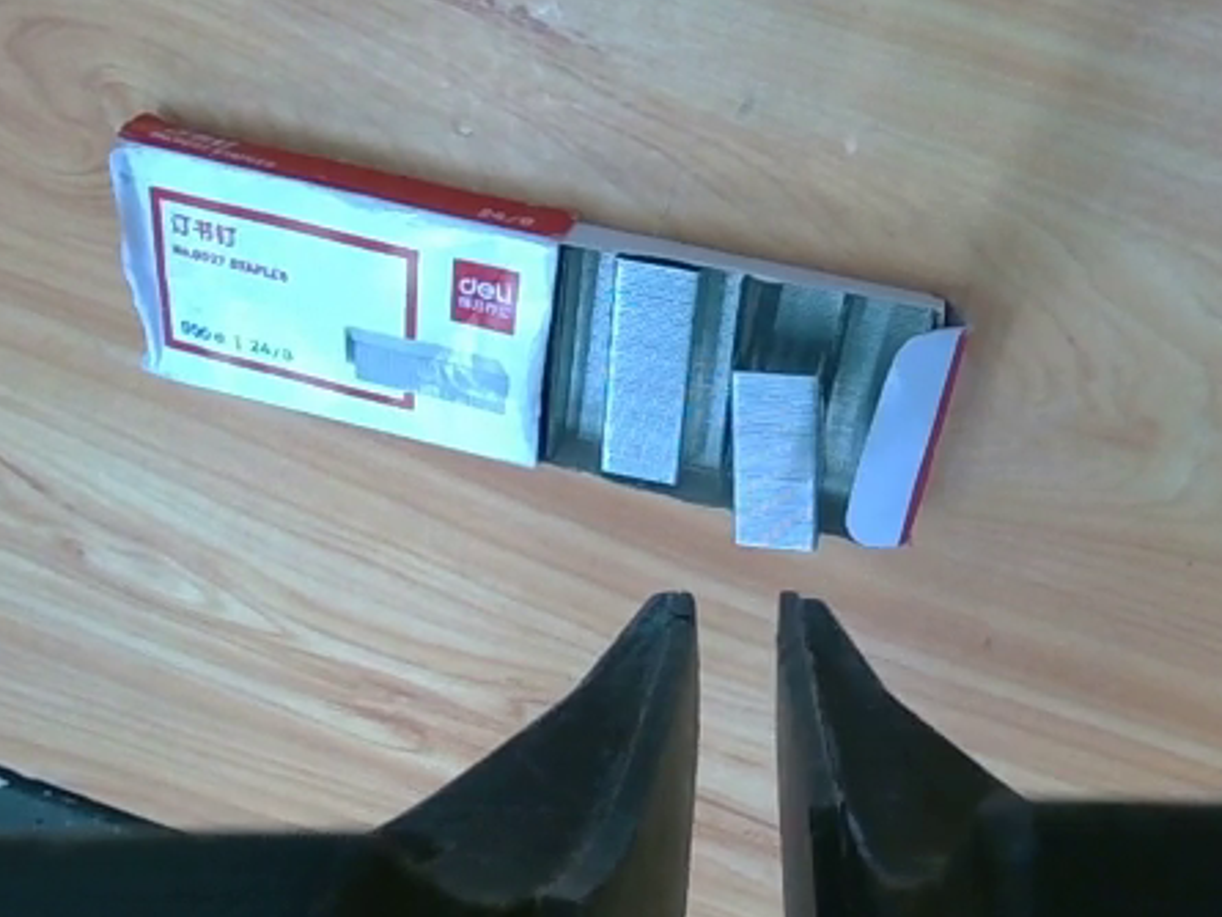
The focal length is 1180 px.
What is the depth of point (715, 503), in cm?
18.6
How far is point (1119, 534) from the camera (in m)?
0.18
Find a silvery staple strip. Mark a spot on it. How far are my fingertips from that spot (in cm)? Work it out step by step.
Where the fingertips would meet: pixel (730, 615), depth ≈ 14.9 cm
Silvery staple strip: pixel (775, 399), depth ≈ 17.4 cm
Ahead = object depth - fingertip depth = 17.4 - 14.9 = 2.5 cm
Right of the fingertips ≈ 0.7 cm
Down from the fingertips ≈ -2.9 cm
Total distance = √(ahead² + right² + down²) = √(2.5² + 0.7² + (-2.9)²) = 3.9 cm
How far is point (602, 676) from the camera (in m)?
0.11
